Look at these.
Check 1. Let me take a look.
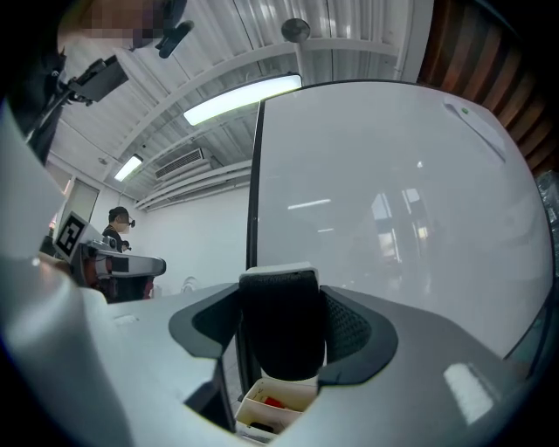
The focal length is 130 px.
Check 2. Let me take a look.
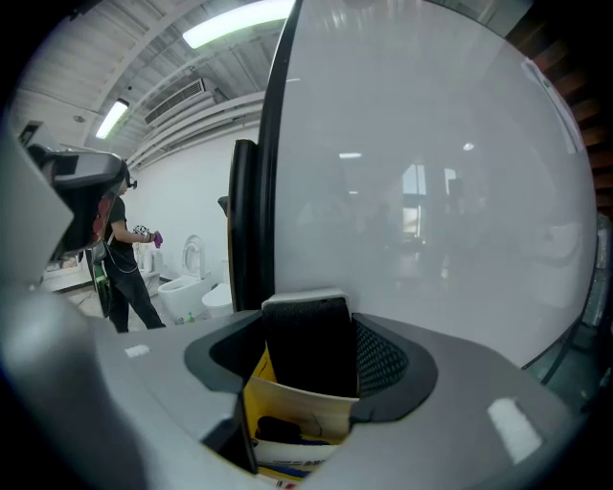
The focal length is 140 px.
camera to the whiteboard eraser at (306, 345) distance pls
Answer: The whiteboard eraser at (306, 345) appears at a camera distance of 0.074 m.
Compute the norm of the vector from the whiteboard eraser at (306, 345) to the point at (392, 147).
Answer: The distance separating the whiteboard eraser at (306, 345) and the point at (392, 147) is roughly 0.151 m.
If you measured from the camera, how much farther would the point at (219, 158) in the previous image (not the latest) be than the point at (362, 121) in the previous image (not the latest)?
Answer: Relative to the camera, the point at (219, 158) in the previous image (not the latest) is deeper than the point at (362, 121) in the previous image (not the latest) by 1.785 m.
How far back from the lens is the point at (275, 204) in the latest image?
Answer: The scene depth at the point at (275, 204) in the latest image is 0.114 m.
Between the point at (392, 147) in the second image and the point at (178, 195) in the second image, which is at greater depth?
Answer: Of the point at (392, 147) in the second image and the point at (178, 195) in the second image, the camera is farther from the point at (178, 195) in the second image.
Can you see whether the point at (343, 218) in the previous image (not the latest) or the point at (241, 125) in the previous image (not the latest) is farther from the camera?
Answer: Between the point at (343, 218) in the previous image (not the latest) and the point at (241, 125) in the previous image (not the latest), the greater distance from the camera belongs to the point at (241, 125) in the previous image (not the latest).
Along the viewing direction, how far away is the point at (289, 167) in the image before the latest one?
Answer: The photo places the point at (289, 167) in the image before the latest one at a depth of 0.241 m.
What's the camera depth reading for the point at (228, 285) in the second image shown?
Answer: Relative to the camera, the point at (228, 285) in the second image shown sits at a depth of 1.425 m.
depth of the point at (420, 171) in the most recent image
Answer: The point at (420, 171) in the most recent image is at a depth of 0.094 m.
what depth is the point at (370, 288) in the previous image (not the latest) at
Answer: From where the picture was taken, the point at (370, 288) in the previous image (not the latest) is about 0.146 m away.
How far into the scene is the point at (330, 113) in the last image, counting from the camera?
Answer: Relative to the camera, the point at (330, 113) in the last image sits at a depth of 0.097 m.
